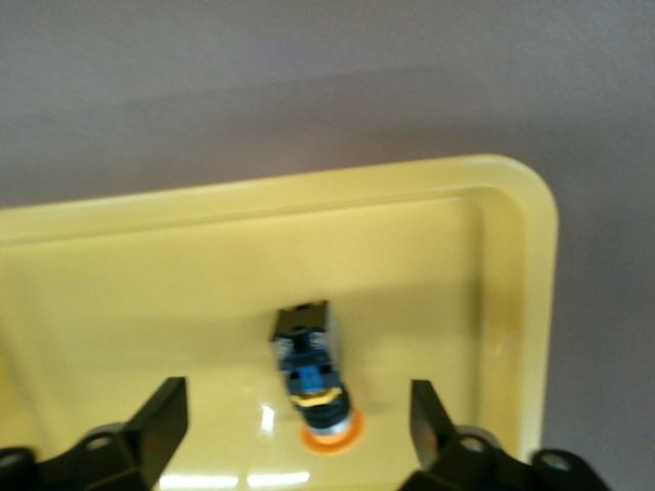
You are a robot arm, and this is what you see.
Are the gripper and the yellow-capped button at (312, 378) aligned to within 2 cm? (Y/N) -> Y.
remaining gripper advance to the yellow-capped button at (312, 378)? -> 31 mm more.
